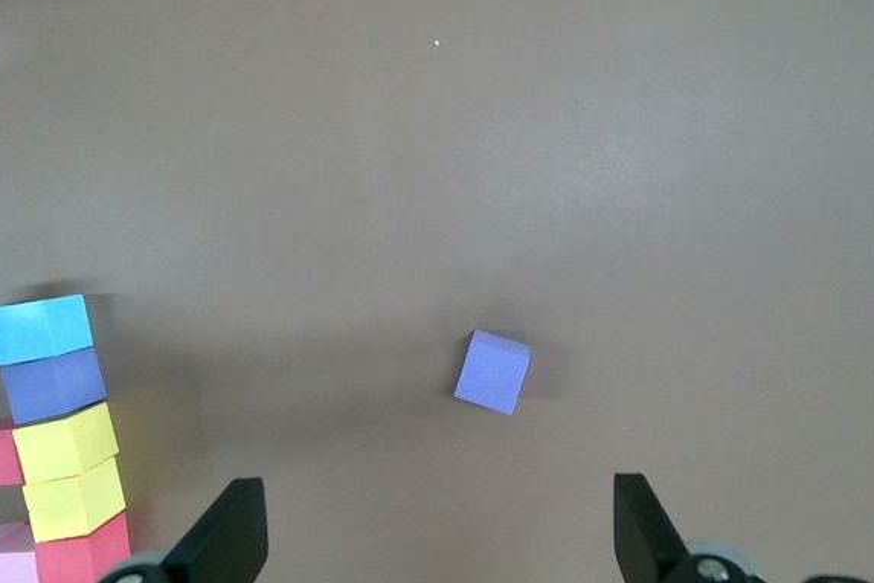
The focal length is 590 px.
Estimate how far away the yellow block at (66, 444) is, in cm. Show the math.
Physical size ≈ 6.1 cm
Opposite edges: (59, 420), (76, 476)
Apparent size = √((76 − 59)² + (476 − 420)²) = 59 px
Depth = focal length × physical size ÷ apparent size = 590 × 6.1 ÷ 59 = 61.0 cm
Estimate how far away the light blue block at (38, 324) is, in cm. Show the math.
Physical size ≈ 5.8 cm
Opposite edges: (35, 302), (44, 357)
Apparent size = √((44 − 35)² + (357 − 302)²) = 56 px
Depth = focal length × physical size ÷ apparent size = 590 × 5.8 ÷ 56 = 61.1 cm
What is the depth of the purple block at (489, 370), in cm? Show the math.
Physical size ≈ 5.8 cm
Opposite edges: (465, 362), (521, 381)
Apparent size = √((521 − 465)² + (381 − 362)²) = 59 px
Depth = focal length × physical size ÷ apparent size = 590 × 5.8 ÷ 59 = 58.0 cm
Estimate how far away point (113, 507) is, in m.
0.653
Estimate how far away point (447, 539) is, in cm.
64.9
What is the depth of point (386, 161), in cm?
62.4
